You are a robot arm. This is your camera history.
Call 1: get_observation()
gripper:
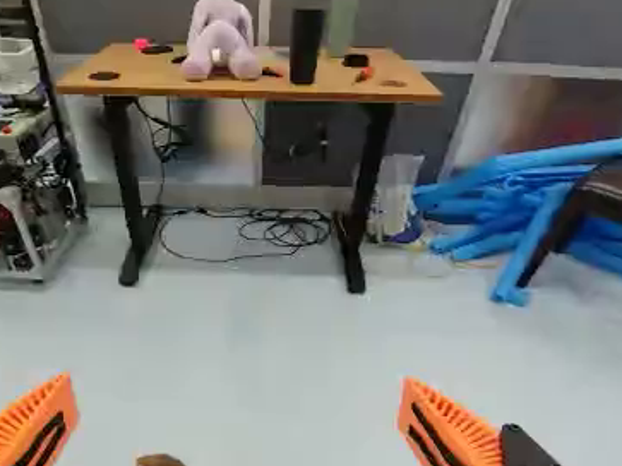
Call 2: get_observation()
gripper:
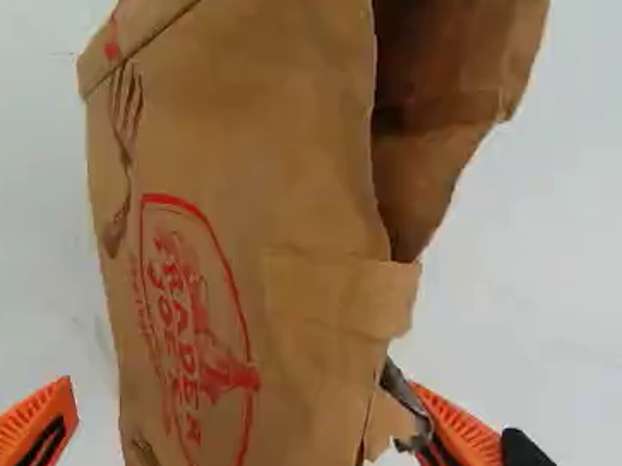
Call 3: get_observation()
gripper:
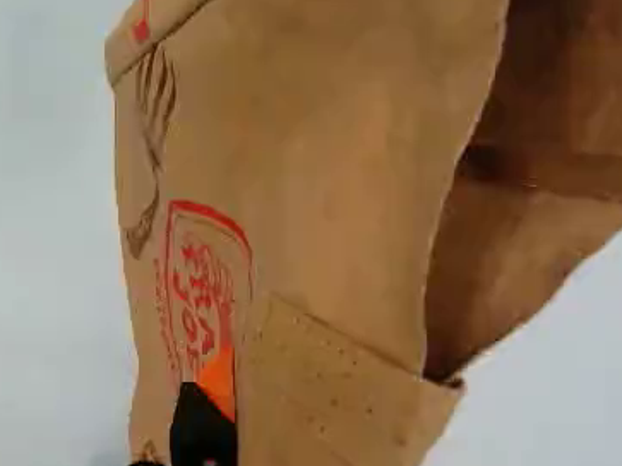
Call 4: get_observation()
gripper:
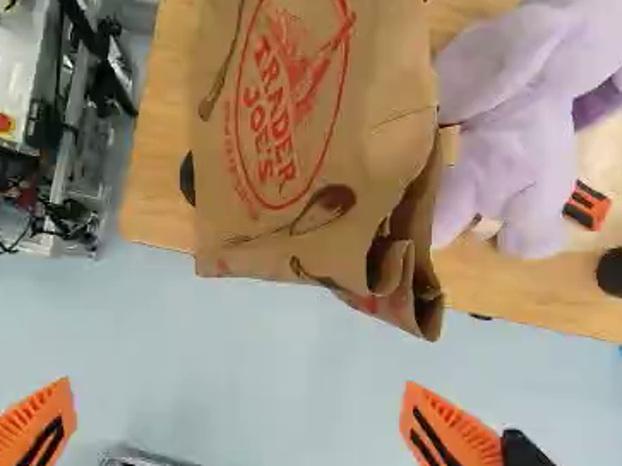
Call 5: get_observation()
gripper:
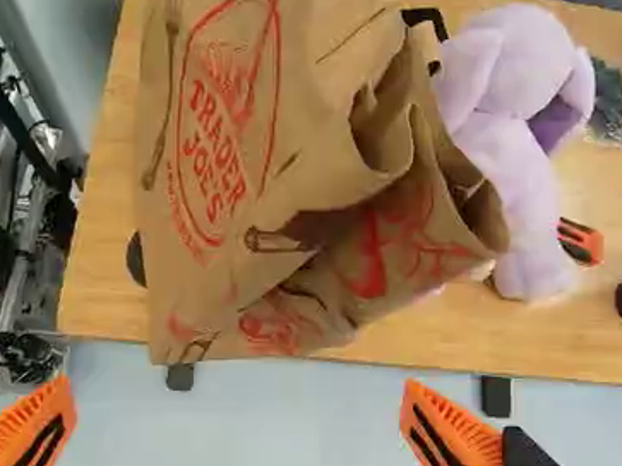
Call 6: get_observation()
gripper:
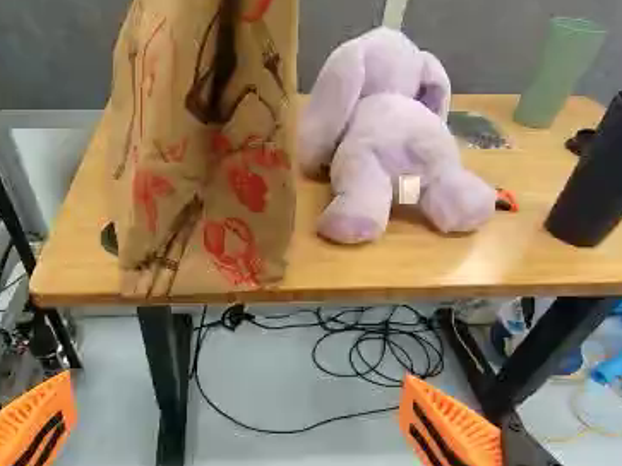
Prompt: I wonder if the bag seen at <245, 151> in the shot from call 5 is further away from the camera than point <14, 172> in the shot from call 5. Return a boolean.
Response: false

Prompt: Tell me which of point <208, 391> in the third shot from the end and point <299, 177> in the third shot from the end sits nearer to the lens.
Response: point <299, 177> in the third shot from the end

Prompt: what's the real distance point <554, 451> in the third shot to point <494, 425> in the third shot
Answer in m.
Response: 0.17 m

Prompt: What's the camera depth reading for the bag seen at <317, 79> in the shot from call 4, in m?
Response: 0.35 m

